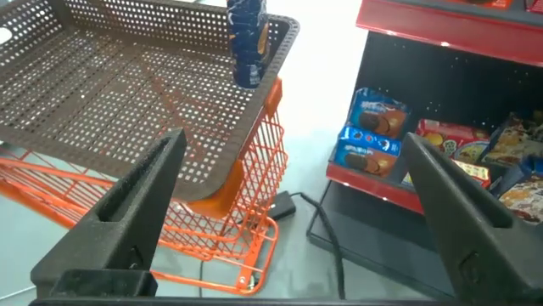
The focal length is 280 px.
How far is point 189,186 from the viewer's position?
27.5 cm

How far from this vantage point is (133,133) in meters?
0.406

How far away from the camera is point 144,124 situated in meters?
0.418

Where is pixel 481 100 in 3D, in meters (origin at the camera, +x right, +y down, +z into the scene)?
(0.503, -0.134, 0.654)

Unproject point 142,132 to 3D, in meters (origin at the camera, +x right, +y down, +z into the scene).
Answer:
(-0.189, -0.036, 0.407)

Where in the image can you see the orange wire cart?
(254,212)

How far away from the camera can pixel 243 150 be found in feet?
1.019

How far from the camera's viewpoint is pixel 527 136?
579 millimetres

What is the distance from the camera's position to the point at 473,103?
0.665 metres

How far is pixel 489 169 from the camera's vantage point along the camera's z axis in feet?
2.150

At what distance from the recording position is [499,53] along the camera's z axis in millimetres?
342
